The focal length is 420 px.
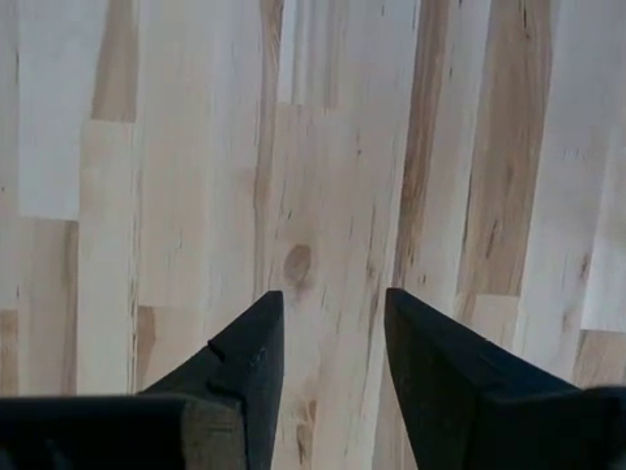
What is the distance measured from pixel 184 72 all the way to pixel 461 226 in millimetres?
212

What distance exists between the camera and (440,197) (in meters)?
0.288

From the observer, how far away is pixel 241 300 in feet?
0.969

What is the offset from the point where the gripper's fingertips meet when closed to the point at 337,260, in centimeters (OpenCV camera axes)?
(1.0, -0.1, 18.3)

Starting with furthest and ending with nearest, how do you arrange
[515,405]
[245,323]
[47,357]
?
[47,357] > [245,323] > [515,405]

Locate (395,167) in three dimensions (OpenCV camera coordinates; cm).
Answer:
(5.5, -4.5, 28.5)

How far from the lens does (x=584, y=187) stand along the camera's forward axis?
287mm

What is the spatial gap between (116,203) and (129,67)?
0.091m

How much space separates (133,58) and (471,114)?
0.226m

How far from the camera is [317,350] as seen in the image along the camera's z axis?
300 millimetres

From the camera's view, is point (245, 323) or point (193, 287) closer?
point (245, 323)

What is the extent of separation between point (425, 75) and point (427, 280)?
136 mm

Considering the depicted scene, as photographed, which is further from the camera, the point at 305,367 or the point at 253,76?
the point at 305,367

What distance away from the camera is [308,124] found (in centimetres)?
28.2

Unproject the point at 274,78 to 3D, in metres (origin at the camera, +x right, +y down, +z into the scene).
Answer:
(-0.026, -0.103, 0.279)

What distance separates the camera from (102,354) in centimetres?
30.0

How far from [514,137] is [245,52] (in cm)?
18.5

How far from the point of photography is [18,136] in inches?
11.10

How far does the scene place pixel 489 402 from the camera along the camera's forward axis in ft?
0.195

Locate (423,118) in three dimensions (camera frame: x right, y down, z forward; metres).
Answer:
(0.072, -0.077, 0.282)

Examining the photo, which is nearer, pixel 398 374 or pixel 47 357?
pixel 398 374

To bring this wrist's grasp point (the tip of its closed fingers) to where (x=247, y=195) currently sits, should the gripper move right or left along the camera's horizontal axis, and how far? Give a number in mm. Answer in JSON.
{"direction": "left", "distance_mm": 51}

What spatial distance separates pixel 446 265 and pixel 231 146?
166 millimetres

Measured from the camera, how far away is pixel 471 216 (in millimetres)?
289

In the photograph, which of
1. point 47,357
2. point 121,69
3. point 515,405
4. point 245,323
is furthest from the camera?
point 47,357

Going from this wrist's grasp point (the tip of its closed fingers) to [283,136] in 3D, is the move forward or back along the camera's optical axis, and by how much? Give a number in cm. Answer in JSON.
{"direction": "forward", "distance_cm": 17.4}

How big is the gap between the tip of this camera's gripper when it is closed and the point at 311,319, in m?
0.192
